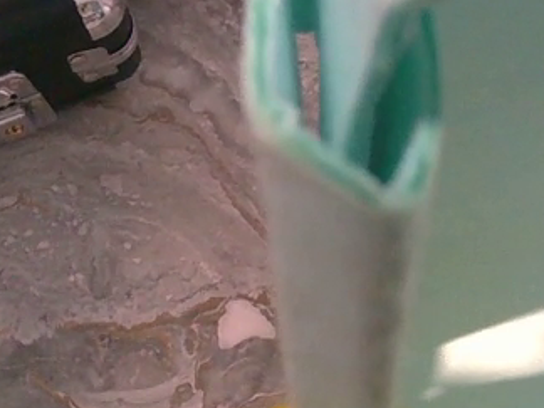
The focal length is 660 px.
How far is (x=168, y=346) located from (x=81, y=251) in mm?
50

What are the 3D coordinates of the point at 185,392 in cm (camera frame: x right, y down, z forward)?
(-3.2, 6.9, 24.8)

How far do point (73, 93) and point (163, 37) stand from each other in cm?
5.2

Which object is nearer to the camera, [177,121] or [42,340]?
[42,340]

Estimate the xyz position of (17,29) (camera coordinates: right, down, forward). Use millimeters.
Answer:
(-80, -55, 214)

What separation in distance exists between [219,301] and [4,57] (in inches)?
4.46

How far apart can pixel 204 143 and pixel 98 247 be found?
0.191 ft

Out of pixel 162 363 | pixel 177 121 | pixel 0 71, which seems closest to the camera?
pixel 0 71

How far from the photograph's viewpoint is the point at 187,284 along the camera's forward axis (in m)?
0.258

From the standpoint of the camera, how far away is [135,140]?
272mm

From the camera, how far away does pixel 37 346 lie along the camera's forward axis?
0.826 ft

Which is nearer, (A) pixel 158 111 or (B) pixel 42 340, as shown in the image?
(B) pixel 42 340

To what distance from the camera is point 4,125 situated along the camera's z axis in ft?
0.781

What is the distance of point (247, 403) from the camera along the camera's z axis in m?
0.247

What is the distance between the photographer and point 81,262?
259 mm

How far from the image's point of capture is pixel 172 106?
0.276 metres

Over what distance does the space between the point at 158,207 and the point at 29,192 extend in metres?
0.051

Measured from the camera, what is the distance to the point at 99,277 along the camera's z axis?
10.16 inches

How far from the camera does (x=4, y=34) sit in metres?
0.214

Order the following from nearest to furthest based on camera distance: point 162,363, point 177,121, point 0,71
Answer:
point 0,71 → point 162,363 → point 177,121

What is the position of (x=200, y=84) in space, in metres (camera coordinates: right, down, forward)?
(-0.029, -0.050, 0.278)

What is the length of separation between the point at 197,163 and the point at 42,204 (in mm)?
62
